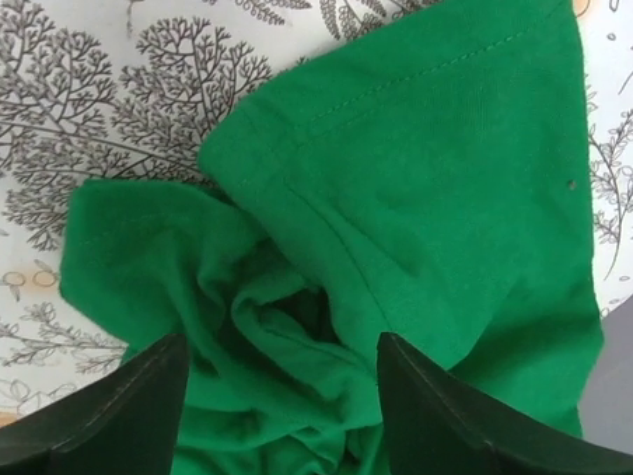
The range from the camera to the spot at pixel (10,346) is 18.7 centimeters.
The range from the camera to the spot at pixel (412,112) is 15.6 centimeters.
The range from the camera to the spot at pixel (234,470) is 20.3 centimeters.
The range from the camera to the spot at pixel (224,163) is 14.6 centimeters.
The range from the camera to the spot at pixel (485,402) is 9.5 centimeters.
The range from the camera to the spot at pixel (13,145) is 14.4 centimeters.
